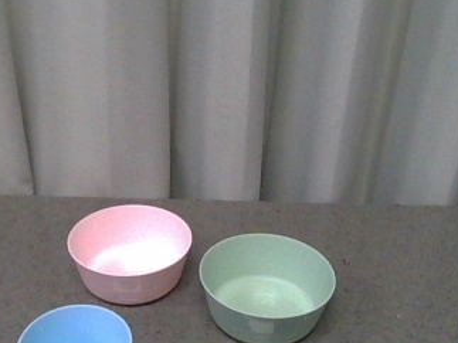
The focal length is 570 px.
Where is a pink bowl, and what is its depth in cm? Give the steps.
Pixel: (128, 247)
Edge pixels: (70, 254), (186, 254)
Apparent size = 186 - 70 = 116 px
Actual size ~ 11.3 cm
Distance from the camera = focal length * actual size / apparent size = 570 * 11.3 / 116 = 55.5 cm
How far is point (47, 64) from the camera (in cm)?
63.6
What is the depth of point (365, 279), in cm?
56.6
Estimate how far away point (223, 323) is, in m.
0.486
